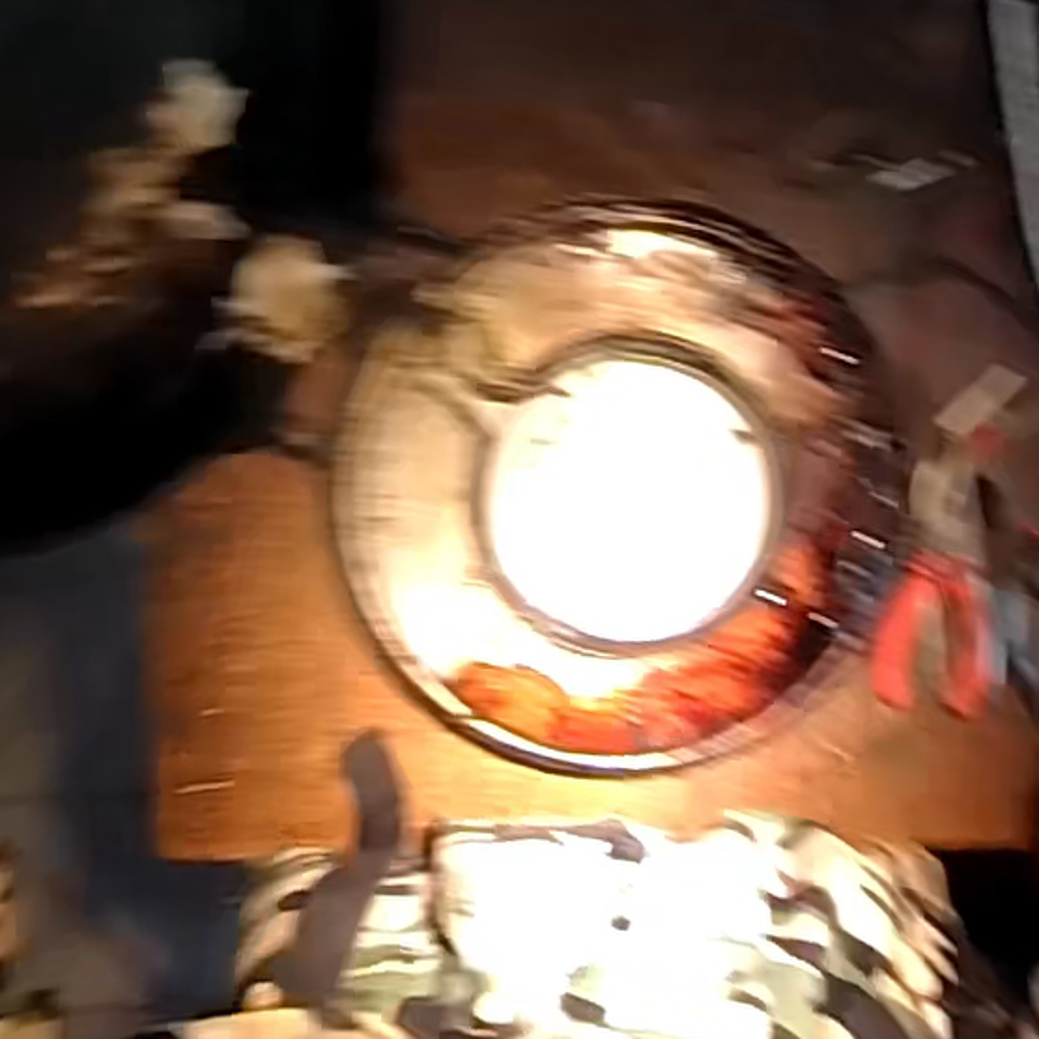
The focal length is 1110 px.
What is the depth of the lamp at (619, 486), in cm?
59.9
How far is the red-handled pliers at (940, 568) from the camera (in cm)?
61.1
